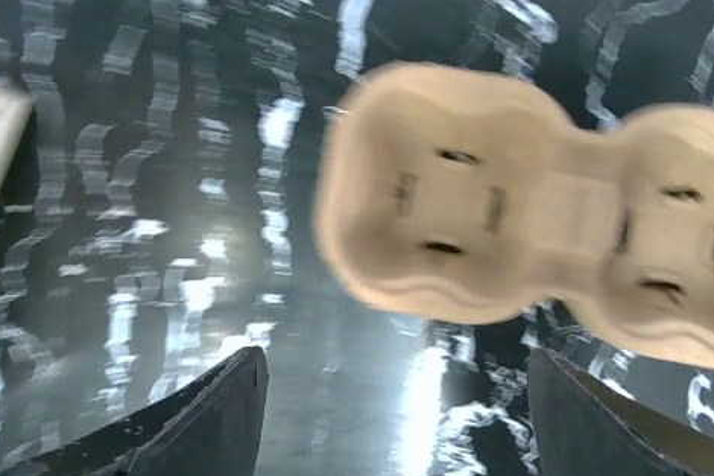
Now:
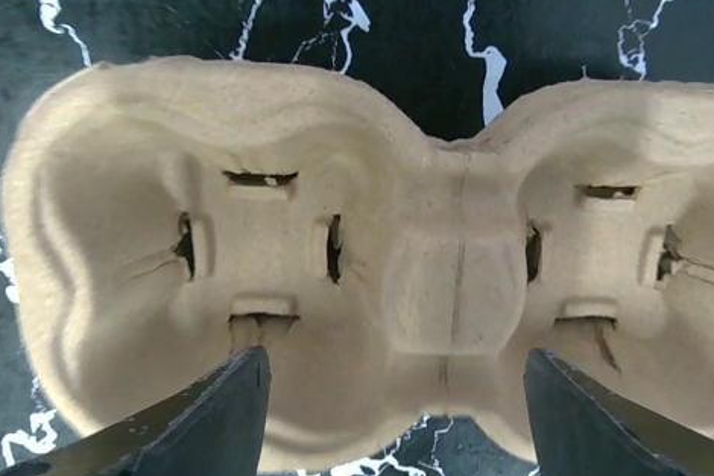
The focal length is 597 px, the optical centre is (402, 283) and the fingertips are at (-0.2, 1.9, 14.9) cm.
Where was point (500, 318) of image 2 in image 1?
[603, 232]
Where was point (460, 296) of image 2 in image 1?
[580, 215]
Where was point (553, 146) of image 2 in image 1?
[647, 137]
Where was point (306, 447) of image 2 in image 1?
[466, 303]
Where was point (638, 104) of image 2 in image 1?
[700, 117]
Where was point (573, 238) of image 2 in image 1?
[654, 224]
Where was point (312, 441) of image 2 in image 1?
[470, 300]
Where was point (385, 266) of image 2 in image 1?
[534, 195]
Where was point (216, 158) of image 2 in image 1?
[443, 134]
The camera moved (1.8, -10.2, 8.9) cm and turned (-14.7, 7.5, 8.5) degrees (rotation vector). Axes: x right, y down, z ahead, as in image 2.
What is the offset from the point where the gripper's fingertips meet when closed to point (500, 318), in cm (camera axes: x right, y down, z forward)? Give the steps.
In image 1: (603, 232)
Lens distortion: small
With the camera's turn undone = (603, 232) rotated by (14.7, -7.5, -8.5) degrees = (507, 51)
Parallax in y = 51 - 318 = -267 px
Pixels from centre = 51 - 283 = -232 px
Depth = (focal length * move down - pixels from centre * move ahead) / parallax = (597 * (-10.2) - (-232) * 8.9) / (-267) = (-6089.4 - (-2064.8)) / (-267) = -4024.6 / (-267) = 15.1 cm
Right of the camera = (x - centre x) * depth / focal length = (500 - 402) * 15.1 / 597 = 2.5 cm
Down from the camera = (y - centre y) * depth / focal length = (318 - 283) * 15.1 / 597 = 0.9 cm
From the fingertips = (right, down, depth) - fingertips = (2.5, 0.9, 15.1) - (-0.2, 1.9, 14.9) = (2.7, -1.0, 0.2) cm
Between the fingers? maybe
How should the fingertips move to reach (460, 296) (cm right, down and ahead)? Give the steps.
In image 1: (580, 215)
Lens distortion: small
With the camera's turn undone = (580, 215) rotated by (14.7, -7.5, -8.5) degrees = (483, 35)
Parallax in y = 35 - 296 = -261 px
Pixels from centre = 35 - 283 = -248 px
Depth = (focal length * move down - pixels from centre * move ahead) / parallax = (597 * (-10.2) - (-248) * 8.9) / (-261) = (-6089.4 - (-2207.2)) / (-261) = -3882.2 / (-261) = 14.9 cm
Right of the camera = (x - centre x) * depth / focal length = (460 - 402) * 14.9 / 597 = 1.4 cm
Down from the camera = (y - centre y) * depth / focal length = (296 - 283) * 14.9 / 597 = 0.3 cm
From the fingertips = (right, down, depth) - fingertips = (1.4, 0.3, 14.9) - (-0.2, 1.9, 14.9) = (1.6, -1.6, 0.0) cm
Between the fingers? maybe
